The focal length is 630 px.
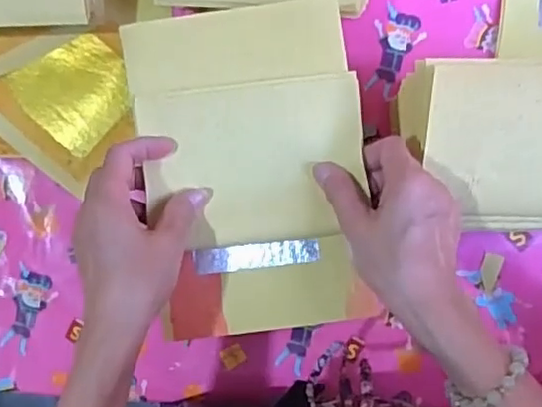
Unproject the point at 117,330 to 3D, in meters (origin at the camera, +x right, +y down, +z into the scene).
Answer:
(-0.090, 0.074, 0.367)

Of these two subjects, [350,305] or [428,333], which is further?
[350,305]

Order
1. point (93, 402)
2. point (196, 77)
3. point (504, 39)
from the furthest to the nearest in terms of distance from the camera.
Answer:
point (504, 39), point (196, 77), point (93, 402)

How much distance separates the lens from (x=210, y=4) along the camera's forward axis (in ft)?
1.608

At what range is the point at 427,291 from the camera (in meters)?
0.375

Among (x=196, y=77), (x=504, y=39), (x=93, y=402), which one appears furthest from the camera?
(x=504, y=39)

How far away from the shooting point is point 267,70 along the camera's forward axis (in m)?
0.447

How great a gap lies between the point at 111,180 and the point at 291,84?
0.143m

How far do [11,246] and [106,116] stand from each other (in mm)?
146

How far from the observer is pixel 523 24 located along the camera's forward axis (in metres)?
0.553

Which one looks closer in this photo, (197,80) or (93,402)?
(93,402)

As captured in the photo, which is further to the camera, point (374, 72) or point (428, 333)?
point (374, 72)

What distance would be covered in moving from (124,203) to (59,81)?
0.205m

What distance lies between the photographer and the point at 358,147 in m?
0.441

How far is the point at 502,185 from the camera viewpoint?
0.468m

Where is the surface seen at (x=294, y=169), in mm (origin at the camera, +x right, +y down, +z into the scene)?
(17, -25, 451)

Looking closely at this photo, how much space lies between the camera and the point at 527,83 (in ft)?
1.434

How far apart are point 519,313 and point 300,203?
25.6 centimetres

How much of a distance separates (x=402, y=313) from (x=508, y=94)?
0.584ft

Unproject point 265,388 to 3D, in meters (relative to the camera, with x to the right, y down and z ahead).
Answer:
(-0.005, 0.166, 0.567)

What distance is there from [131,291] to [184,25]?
0.190 metres

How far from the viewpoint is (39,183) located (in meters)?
0.557

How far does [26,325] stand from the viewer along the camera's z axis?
1.866ft
